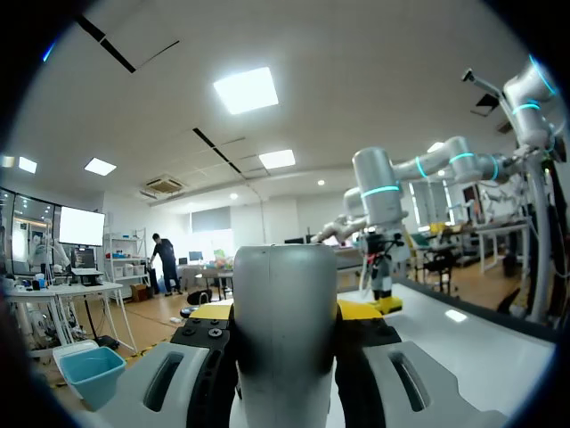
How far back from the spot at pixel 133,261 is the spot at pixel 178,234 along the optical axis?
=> 1.7 m
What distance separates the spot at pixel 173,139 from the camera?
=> 2.2 m
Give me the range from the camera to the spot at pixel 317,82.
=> 1.7 m
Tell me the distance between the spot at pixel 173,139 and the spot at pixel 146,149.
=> 0.5 m
